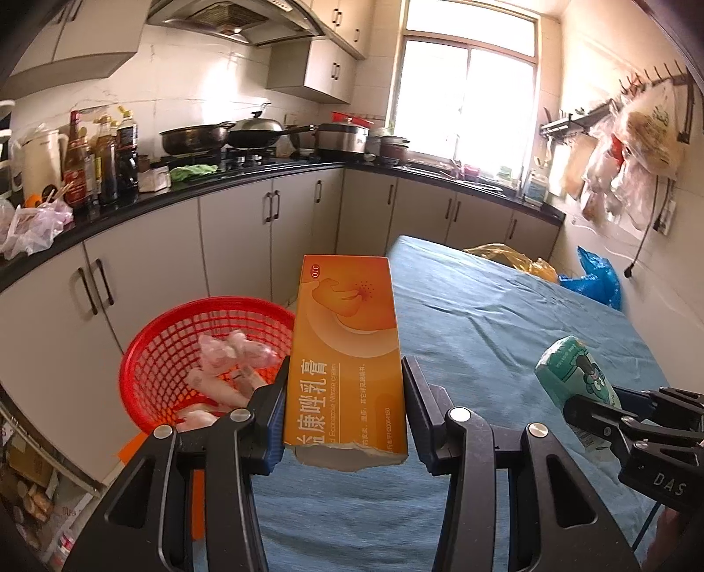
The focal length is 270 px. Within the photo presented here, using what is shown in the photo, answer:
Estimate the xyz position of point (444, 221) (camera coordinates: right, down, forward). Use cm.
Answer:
(57.9, -43.2, 154.6)

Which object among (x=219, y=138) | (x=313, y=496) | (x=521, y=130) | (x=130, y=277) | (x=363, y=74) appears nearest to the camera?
(x=313, y=496)

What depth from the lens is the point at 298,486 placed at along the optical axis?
14.4 cm

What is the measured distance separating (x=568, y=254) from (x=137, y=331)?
1.912 metres

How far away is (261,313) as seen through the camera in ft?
1.029

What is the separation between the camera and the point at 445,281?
439mm

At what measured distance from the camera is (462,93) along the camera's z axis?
1579 mm

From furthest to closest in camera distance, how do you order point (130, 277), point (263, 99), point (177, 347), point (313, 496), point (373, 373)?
point (263, 99), point (130, 277), point (177, 347), point (313, 496), point (373, 373)

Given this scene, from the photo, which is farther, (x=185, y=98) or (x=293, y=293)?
(x=293, y=293)

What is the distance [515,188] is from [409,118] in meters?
1.016

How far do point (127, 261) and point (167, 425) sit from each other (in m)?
0.695

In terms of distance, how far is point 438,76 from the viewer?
158.5 cm

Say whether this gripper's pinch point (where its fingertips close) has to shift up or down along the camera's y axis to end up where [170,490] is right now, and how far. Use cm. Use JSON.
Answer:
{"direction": "down", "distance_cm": 1.6}

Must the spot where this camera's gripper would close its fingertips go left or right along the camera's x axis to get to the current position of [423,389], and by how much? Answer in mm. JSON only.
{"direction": "right", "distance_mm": 27}

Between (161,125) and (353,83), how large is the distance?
1611 mm

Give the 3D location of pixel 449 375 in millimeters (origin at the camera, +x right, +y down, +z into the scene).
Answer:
(103, 86, 257)

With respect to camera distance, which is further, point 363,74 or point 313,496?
point 363,74

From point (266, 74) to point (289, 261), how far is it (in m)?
1.275

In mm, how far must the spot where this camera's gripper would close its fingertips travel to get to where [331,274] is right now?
44

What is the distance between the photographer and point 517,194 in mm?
1650

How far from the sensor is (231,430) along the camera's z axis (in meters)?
0.068

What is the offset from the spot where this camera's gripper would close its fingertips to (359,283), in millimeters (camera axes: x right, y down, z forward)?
(5, -39, 1)

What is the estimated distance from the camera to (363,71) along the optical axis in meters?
1.686

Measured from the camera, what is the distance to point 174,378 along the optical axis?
275mm

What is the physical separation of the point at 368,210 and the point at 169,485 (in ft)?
5.799

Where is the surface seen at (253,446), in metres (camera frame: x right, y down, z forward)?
(-0.029, 0.047, 0.068)

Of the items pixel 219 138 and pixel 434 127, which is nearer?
pixel 219 138
